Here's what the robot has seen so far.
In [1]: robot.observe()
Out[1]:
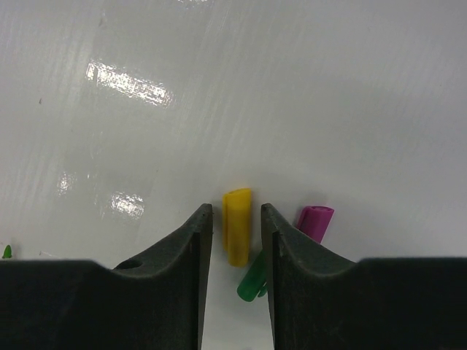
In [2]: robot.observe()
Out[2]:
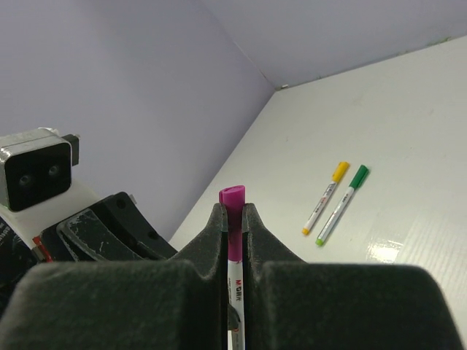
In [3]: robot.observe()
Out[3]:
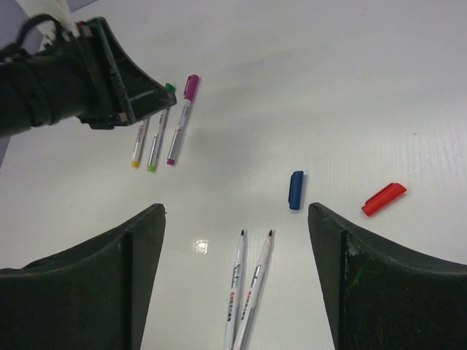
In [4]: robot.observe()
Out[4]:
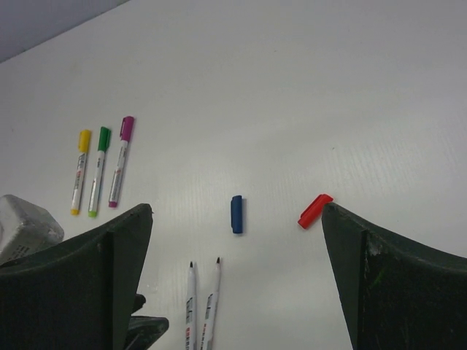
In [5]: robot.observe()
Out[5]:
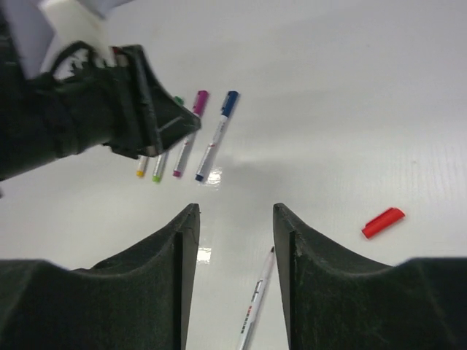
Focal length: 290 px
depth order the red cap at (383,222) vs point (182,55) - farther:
Point (182,55).
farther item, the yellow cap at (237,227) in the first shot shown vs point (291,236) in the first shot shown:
The yellow cap at (237,227) in the first shot shown.
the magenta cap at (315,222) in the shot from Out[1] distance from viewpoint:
146 mm.
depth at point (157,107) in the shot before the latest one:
430 mm.
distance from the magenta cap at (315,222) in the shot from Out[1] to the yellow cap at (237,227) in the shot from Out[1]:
40 mm.
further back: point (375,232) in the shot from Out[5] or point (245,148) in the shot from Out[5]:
Point (245,148) in the shot from Out[5].
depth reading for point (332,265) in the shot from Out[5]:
70 mm.
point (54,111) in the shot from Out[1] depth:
143 mm.
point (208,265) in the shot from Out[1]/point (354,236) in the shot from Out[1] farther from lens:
Point (354,236) in the shot from Out[1].
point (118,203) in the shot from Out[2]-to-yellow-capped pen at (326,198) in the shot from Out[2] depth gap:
258 mm.
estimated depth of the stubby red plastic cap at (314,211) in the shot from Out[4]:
287 mm.
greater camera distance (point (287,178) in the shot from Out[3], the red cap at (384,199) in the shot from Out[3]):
Point (287,178) in the shot from Out[3].
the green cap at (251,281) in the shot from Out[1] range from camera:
156 mm.
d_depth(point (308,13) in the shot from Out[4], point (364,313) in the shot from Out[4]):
280 mm.
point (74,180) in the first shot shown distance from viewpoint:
150 mm.
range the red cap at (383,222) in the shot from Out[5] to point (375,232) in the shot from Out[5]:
13 mm.
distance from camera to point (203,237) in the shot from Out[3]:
351 mm.
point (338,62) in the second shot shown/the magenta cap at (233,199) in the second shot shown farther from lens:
Point (338,62) in the second shot shown.
